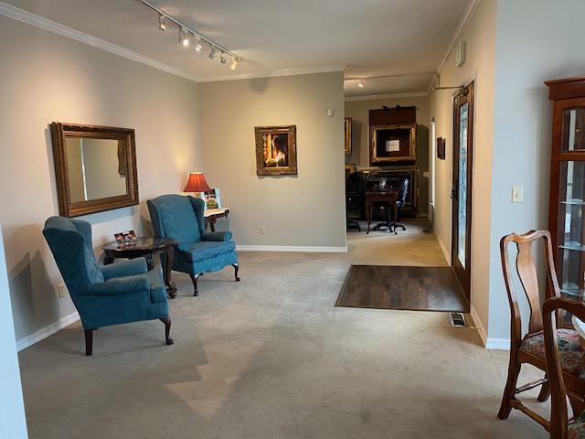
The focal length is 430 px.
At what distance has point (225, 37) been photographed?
14.5 feet

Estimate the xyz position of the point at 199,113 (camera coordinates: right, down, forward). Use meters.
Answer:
(-1.41, -1.61, 6.59)

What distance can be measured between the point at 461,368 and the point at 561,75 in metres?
2.00

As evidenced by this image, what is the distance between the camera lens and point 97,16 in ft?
11.9

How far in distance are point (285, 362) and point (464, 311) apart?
1.80m

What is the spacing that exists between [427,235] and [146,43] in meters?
5.31

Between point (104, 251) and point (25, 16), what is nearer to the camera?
point (25, 16)

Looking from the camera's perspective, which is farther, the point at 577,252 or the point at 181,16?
the point at 181,16

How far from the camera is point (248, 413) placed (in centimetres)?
243

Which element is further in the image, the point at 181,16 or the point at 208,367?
the point at 181,16

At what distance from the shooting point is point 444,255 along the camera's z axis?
595 centimetres

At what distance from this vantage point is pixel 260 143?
21.1 feet

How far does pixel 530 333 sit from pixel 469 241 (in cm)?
176

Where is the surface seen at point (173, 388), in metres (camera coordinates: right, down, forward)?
(-0.75, 1.07, 2.74)

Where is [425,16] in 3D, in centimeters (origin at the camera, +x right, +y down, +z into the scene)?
(121, -185, 394)

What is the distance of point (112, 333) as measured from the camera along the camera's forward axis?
3658 mm

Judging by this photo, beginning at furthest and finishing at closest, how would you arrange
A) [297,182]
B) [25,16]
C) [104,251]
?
[297,182]
[104,251]
[25,16]

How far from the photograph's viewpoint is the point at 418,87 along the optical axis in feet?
27.9

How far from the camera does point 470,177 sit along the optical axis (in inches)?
151

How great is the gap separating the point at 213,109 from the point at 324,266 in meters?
2.95

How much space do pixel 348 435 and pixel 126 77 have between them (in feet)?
14.1

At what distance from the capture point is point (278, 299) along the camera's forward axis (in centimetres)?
437

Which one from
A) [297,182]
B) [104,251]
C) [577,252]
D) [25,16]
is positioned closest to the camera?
[577,252]
